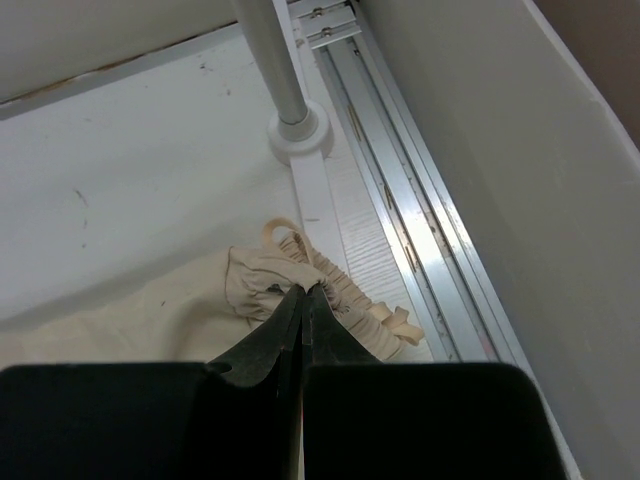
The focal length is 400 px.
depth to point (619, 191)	20.4 cm
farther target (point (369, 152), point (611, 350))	point (369, 152)
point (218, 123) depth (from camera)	38.9 cm
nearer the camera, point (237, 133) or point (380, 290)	point (380, 290)
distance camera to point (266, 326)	10.2 cm
